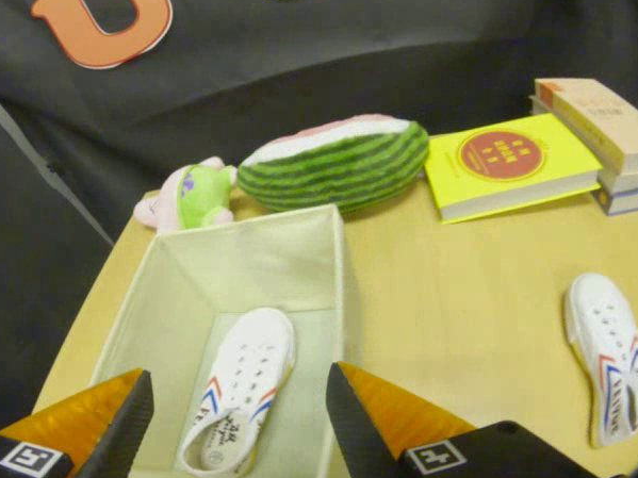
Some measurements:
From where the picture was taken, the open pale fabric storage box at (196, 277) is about 37.3cm away.
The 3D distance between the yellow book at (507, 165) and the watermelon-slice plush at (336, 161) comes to 26.5cm.
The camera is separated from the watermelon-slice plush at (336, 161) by 44.1cm.
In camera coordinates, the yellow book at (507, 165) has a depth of 44.4cm.
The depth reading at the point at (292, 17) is 51.6cm.
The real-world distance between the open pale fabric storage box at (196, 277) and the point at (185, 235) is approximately 7.7cm.
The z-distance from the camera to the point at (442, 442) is 7.8cm.
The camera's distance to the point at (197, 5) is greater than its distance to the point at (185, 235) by 15.7cm.
